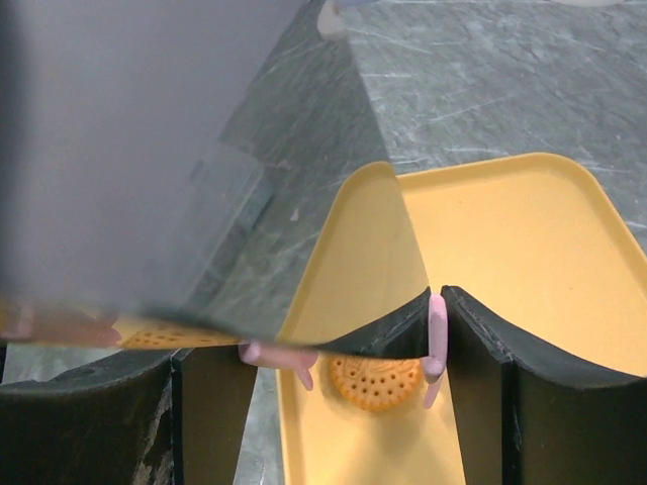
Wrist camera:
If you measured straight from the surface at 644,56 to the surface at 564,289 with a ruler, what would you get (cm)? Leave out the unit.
26.9

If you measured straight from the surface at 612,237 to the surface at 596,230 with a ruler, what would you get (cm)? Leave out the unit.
1.0

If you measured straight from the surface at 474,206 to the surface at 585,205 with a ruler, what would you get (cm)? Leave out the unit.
7.5

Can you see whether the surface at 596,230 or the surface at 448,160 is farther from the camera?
surface at 448,160

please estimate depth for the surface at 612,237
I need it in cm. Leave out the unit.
25.9

